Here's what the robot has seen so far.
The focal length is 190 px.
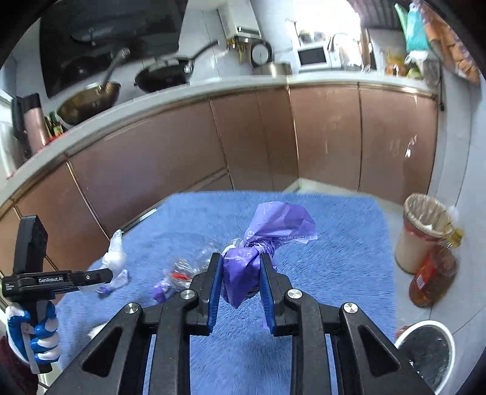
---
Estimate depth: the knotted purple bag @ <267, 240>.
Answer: 5.7 inches
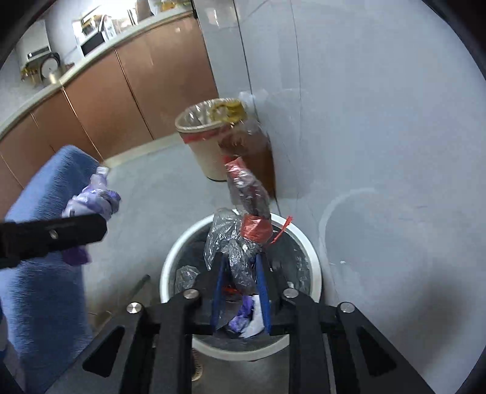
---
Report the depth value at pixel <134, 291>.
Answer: 19.2 inches
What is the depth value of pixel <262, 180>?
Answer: 23.9 inches
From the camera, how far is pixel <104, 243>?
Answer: 27.5 inches
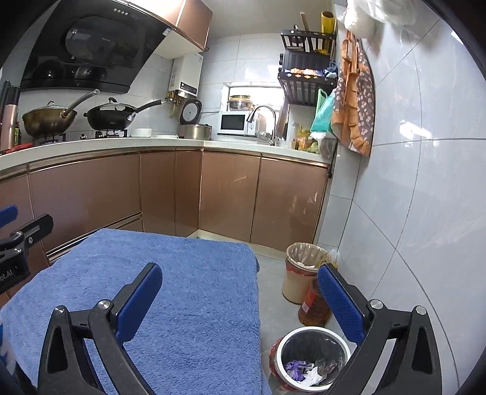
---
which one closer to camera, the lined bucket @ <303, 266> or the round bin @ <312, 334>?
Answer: The round bin
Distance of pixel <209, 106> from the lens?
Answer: 70.3 inches
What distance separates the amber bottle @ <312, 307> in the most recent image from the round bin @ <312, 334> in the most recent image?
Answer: 10.8 inches
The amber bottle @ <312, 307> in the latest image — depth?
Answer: 29.9 inches
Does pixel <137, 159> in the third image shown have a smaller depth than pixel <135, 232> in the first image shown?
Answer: No
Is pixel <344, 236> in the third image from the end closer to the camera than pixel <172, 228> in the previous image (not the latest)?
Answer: Yes
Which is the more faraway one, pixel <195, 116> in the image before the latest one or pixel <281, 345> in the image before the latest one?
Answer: Pixel <195, 116> in the image before the latest one
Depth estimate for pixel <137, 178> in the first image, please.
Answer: 22.0 inches
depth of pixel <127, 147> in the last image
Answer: 27.6 inches
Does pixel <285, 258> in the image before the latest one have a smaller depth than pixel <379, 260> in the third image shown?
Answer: Yes
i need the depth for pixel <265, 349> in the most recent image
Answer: 26.1 inches
